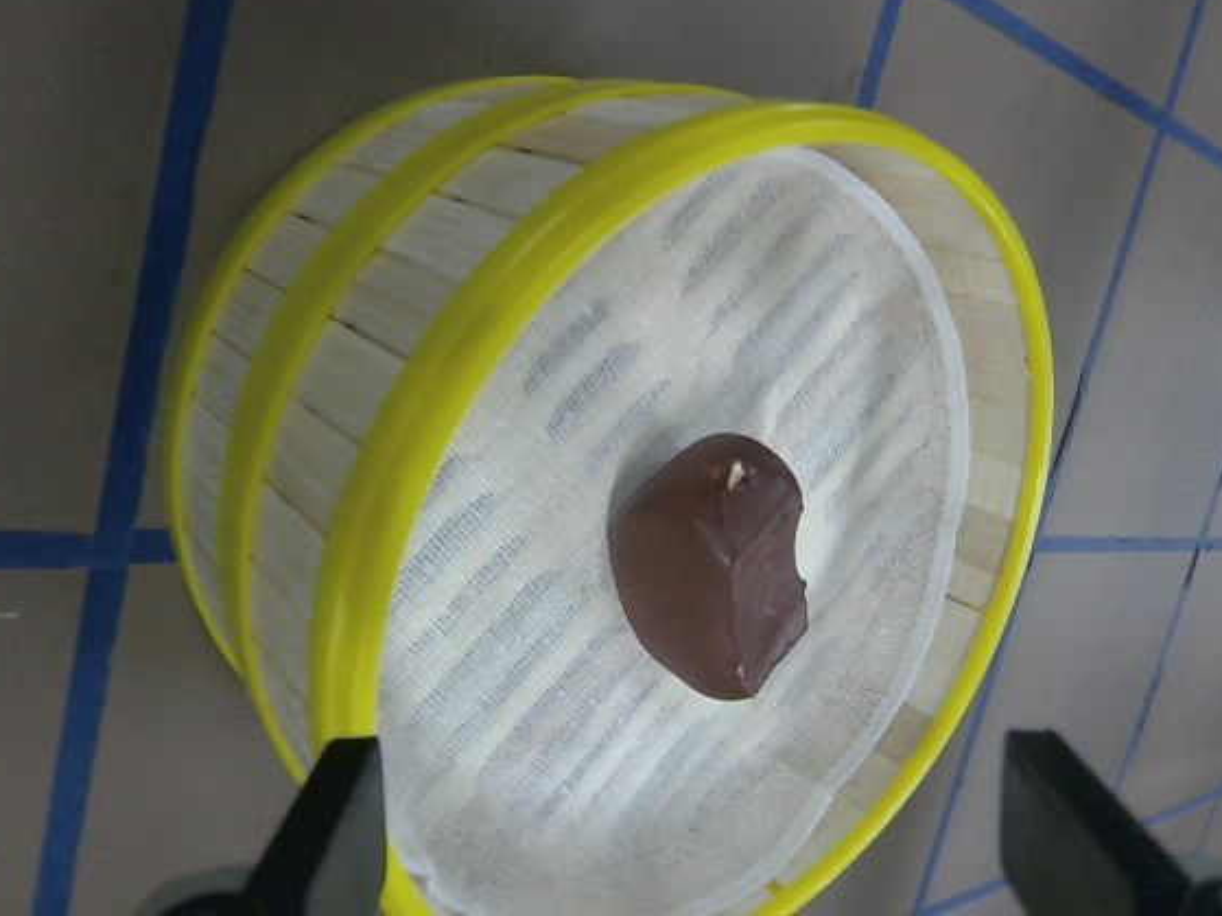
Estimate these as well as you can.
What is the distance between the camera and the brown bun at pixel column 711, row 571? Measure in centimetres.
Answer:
24.1
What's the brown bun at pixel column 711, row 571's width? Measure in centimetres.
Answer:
4.6
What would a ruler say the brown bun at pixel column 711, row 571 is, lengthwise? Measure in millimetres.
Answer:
66
